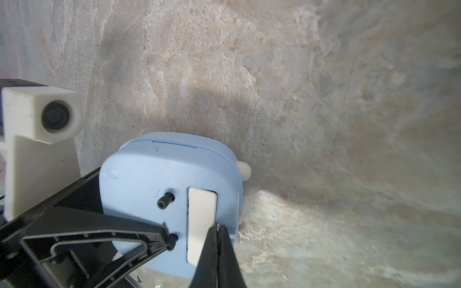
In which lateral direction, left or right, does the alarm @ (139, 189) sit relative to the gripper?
In the photo, the alarm @ (139, 189) is found to the left of the gripper.
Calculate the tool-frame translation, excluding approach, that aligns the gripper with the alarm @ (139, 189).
The alignment correction needed for the alarm @ (139, 189) in the gripper's frame is 4.8 centimetres left and 2.4 centimetres up.
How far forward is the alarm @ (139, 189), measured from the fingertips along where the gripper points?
In the gripper's forward direction, the gap from the tips to the alarm @ (139, 189) measures 1.0 centimetres.
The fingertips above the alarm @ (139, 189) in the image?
No.
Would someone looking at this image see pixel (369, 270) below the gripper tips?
Yes.
